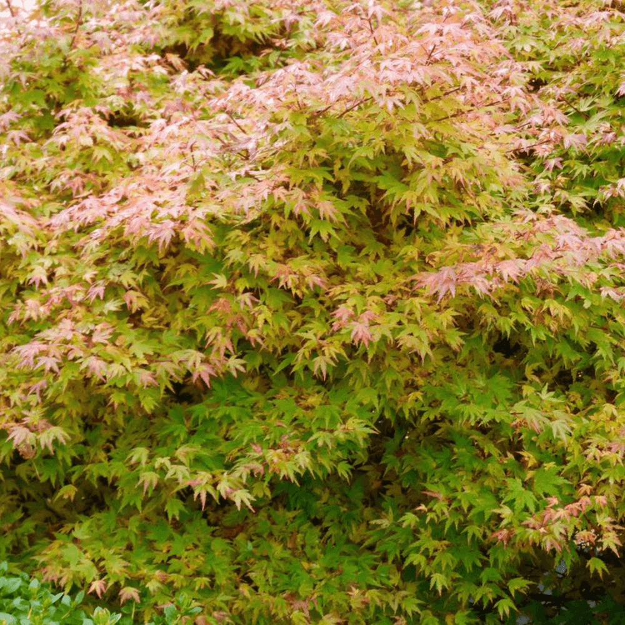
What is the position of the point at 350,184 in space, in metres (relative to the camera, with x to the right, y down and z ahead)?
(0.22, -0.76, 4.71)

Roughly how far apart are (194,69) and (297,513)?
3574mm

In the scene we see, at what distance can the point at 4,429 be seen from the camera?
179 inches

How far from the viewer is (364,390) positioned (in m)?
4.50

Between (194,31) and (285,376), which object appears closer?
(285,376)

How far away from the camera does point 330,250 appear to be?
15.7 feet

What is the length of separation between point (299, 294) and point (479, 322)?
110cm

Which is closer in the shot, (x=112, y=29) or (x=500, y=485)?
(x=500, y=485)

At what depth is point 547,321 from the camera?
457 centimetres

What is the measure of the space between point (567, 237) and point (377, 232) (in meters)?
1.12

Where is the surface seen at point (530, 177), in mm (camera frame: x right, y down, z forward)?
(1494, -924, 5469)

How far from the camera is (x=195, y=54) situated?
6.20 m

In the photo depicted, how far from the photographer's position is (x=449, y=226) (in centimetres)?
493

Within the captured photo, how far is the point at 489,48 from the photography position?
4.88 meters

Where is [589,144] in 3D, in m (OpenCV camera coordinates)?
(1.85, -1.12, 5.33)

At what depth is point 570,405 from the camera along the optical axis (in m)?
4.77

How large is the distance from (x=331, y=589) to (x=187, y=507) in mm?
998

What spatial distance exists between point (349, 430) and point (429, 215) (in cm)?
138

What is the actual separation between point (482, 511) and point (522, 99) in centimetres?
271

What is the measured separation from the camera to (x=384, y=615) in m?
4.73
